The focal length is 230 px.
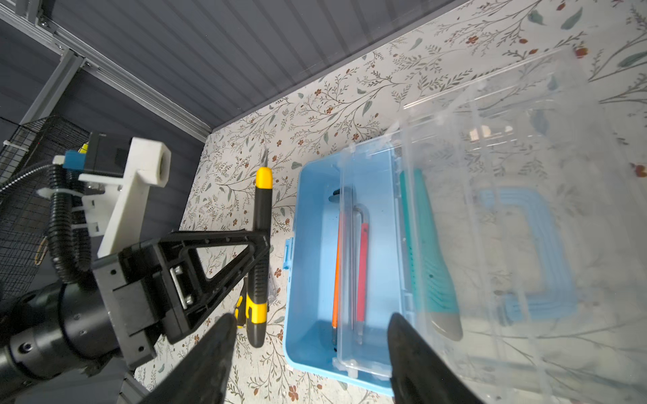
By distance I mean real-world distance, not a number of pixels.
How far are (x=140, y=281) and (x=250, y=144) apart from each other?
0.542 m

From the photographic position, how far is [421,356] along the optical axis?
6.9cm

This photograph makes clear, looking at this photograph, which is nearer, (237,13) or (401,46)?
(401,46)

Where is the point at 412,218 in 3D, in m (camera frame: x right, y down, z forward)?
(0.094, 0.019, 0.211)

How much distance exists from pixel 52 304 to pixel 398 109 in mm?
451

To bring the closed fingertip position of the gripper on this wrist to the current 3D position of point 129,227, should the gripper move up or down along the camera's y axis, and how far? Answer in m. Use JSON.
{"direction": "up", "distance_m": 0.029}

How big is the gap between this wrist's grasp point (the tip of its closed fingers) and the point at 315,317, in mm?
276

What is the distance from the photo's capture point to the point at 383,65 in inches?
17.61

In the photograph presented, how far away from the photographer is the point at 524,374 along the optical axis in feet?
0.694

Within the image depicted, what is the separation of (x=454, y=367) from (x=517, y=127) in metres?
0.275

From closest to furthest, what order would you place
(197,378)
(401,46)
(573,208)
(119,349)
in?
(197,378) < (119,349) < (573,208) < (401,46)

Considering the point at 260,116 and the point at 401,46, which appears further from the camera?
the point at 260,116

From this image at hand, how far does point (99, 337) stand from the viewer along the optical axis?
0.144 metres

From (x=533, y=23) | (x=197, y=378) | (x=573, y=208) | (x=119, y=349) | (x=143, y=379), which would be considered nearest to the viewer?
(x=197, y=378)

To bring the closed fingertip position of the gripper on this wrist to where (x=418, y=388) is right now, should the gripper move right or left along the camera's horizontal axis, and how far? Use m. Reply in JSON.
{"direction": "right", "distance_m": 0.034}

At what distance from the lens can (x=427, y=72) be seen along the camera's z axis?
1.258ft

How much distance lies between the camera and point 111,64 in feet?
2.107

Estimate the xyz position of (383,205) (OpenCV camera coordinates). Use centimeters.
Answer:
(10.9, 1.2, 34.8)

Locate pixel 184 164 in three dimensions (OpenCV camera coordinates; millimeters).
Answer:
(-459, -109, 818)

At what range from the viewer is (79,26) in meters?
0.557

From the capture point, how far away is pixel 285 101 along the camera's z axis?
612 mm

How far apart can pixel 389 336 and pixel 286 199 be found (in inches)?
15.85

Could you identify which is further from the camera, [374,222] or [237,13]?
[237,13]

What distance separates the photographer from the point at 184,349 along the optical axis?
50.7 cm

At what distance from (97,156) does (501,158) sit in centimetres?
40.5

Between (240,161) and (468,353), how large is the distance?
1.978 ft

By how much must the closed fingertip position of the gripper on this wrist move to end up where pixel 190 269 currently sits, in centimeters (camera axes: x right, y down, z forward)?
(-8.7, -0.1, 7.1)
